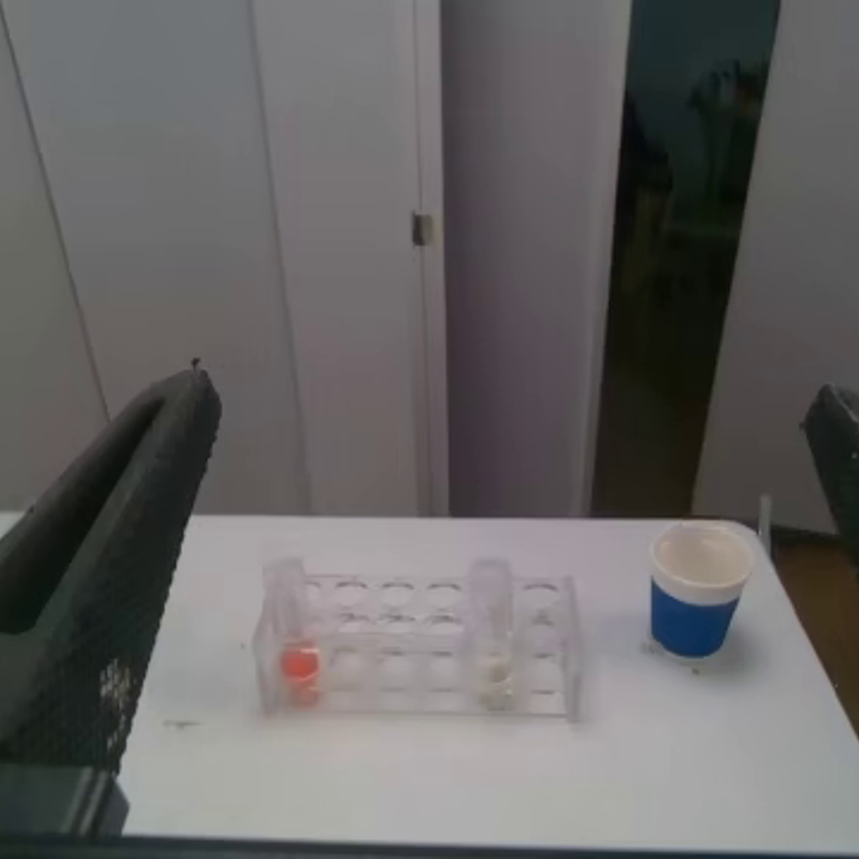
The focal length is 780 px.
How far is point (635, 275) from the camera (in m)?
2.888
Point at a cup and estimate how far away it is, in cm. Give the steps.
Position in the image: (700, 552)
Endpoints: (702, 523), (702, 654)
Size in pixels = 654 - 523 = 131 px
Real size ~ 10.2 cm
Distance = focal length * real size / size in pixels = 780 * 10.2 / 131 = 60.7 cm
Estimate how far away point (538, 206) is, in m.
1.237
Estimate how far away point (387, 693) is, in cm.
58.1
